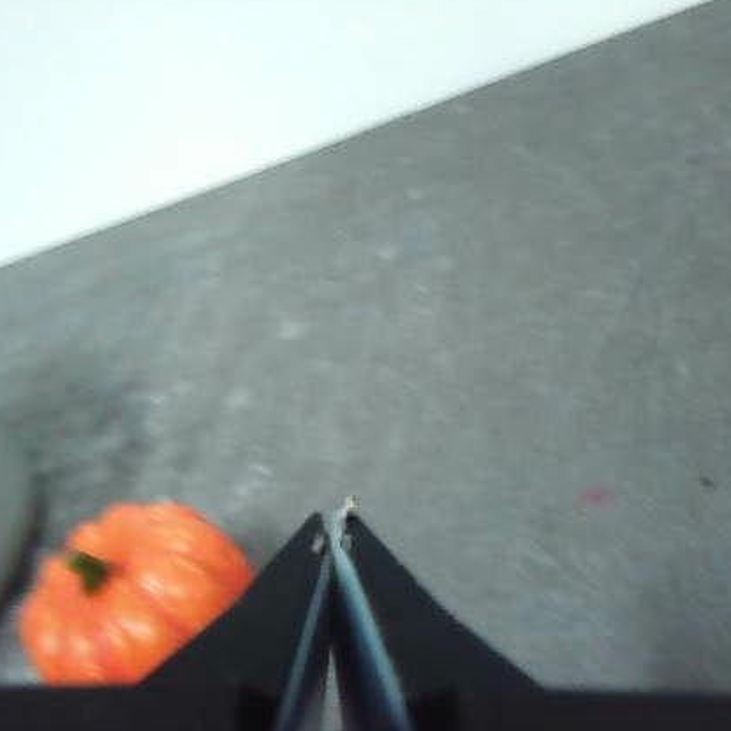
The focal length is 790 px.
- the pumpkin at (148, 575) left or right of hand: Left.
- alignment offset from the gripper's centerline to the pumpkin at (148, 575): 62 mm left, 88 mm down.
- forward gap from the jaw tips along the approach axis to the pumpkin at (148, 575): 113 mm.
